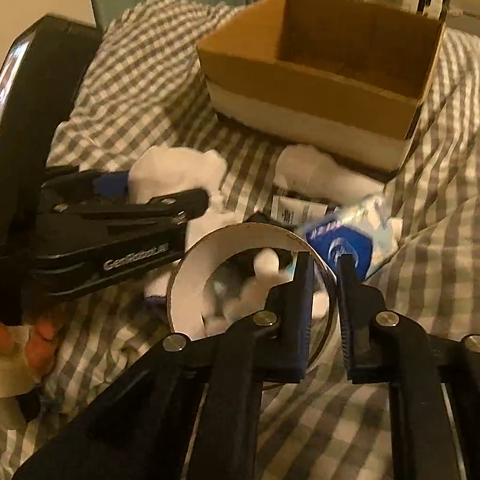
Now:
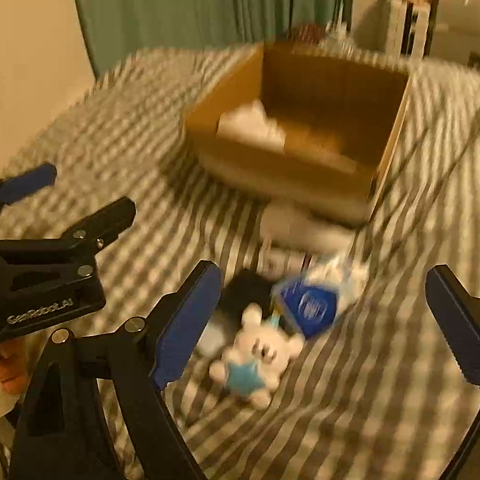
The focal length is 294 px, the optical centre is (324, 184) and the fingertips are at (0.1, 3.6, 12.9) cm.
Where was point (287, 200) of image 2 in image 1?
[307, 145]
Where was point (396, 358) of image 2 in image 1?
[464, 311]
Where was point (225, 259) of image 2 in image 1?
[232, 206]
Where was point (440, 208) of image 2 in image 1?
[479, 158]
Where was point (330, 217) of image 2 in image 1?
[356, 163]
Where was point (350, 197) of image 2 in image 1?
[385, 135]
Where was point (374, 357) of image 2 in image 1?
[431, 312]
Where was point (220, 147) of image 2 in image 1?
[237, 75]
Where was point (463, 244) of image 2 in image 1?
out of view
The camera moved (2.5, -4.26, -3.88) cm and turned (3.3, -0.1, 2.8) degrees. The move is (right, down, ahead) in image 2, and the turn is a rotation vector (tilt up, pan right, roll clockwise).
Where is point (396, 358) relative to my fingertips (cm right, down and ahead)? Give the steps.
In image 1: (464, 311)
Lens distortion: too large to triangulate
Depth ≈ 15.3 cm
Right of the camera ≈ 4.4 cm
Down from the camera ≈ 10.6 cm
From the fingertips = (right, down, depth) - fingertips = (4.4, 10.6, 15.3) - (0.1, 3.6, 12.9) = (4.3, 7.0, 2.4) cm
If I closed now, would that point be between the fingertips? no
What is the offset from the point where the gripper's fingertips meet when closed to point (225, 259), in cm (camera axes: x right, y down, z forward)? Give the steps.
In image 1: (232, 206)
Lens distortion: too large to triangulate
Depth ≈ 29.4 cm
Right of the camera ≈ -10.5 cm
Down from the camera ≈ 7.9 cm
From the fingertips = (right, down, depth) - fingertips = (-10.5, 7.9, 29.4) - (0.1, 3.6, 12.9) = (-10.6, 4.3, 16.5) cm
If I closed now, would that point be between the fingertips? no
